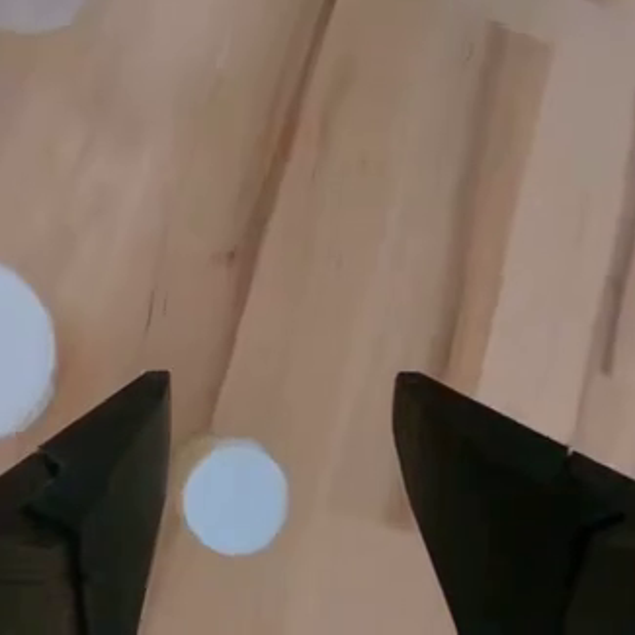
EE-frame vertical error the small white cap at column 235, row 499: down by 46 millimetres
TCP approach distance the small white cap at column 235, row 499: 30 millimetres
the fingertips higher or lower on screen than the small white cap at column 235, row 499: higher
